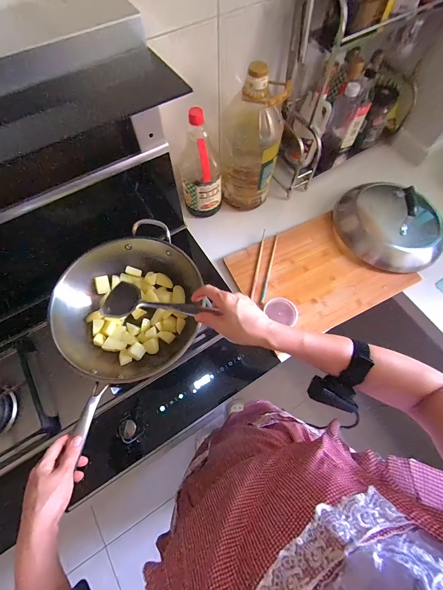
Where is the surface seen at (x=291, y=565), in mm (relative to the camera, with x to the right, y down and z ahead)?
(52, 200, 192)

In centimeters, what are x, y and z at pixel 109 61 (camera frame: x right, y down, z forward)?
(-17.7, -36.8, 41.0)

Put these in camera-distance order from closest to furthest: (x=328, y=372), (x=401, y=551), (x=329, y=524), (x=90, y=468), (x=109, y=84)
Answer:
(x=401, y=551), (x=329, y=524), (x=328, y=372), (x=109, y=84), (x=90, y=468)

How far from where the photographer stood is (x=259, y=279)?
709 mm

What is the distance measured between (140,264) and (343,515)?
1.963 feet

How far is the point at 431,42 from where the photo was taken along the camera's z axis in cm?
73.0

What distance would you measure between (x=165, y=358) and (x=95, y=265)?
27.9 cm

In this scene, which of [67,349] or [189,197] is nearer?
[67,349]

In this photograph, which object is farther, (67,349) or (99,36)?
(67,349)

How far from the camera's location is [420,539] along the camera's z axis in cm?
18.2

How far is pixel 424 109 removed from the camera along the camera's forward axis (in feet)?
2.457

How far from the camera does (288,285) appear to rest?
0.715 m

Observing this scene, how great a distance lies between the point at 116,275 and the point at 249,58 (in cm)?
60.9

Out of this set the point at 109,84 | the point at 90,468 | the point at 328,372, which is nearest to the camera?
the point at 328,372

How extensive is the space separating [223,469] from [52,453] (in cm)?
28.1

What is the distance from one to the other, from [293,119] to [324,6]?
0.793 feet

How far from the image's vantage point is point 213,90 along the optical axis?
0.628 meters

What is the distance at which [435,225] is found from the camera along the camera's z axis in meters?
0.715

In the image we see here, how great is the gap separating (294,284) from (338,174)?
2.059 feet

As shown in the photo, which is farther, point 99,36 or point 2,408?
point 2,408

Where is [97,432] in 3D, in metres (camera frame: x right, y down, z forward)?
(-0.271, 0.300, 0.567)

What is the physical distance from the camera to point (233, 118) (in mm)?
662

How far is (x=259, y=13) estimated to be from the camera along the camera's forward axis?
0.550 m
